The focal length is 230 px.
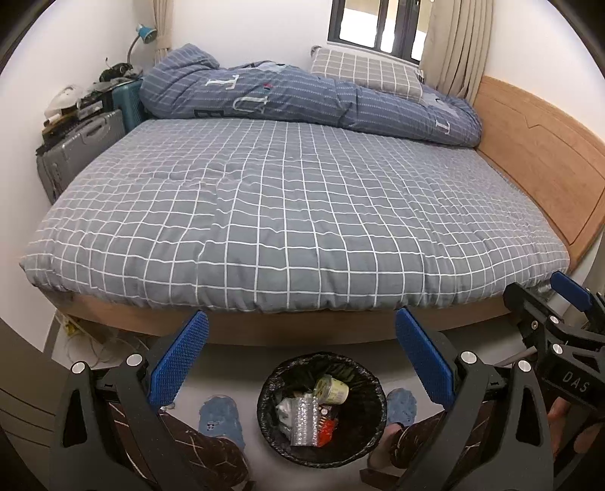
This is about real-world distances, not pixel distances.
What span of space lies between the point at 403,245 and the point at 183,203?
430 mm

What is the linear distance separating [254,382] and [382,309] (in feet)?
1.710

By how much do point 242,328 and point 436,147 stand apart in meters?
1.265

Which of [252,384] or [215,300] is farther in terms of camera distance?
[252,384]

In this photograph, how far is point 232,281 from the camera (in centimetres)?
33.5

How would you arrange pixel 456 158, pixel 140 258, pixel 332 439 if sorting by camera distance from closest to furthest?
pixel 140 258, pixel 332 439, pixel 456 158

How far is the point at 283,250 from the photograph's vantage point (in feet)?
1.196

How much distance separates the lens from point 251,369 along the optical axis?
68.4cm

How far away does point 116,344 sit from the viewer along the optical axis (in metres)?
0.636

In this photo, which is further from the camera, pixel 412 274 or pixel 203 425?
pixel 203 425

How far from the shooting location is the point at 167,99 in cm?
81.6

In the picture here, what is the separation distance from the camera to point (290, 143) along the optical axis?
0.724 meters

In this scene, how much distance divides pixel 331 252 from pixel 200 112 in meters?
0.972

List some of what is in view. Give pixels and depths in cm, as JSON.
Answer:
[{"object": "bin", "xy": [378, 422], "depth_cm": 39.1}, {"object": "trash", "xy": [305, 419], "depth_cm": 45.9}, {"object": "bed", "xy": [295, 212], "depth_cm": 44.5}]

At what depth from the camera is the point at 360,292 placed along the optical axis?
35.5cm

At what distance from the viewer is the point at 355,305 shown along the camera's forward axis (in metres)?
0.362

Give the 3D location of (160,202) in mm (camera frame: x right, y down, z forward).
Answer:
(-287, -94, 409)

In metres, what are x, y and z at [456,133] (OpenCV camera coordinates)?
(0.894, -0.652, 0.987)
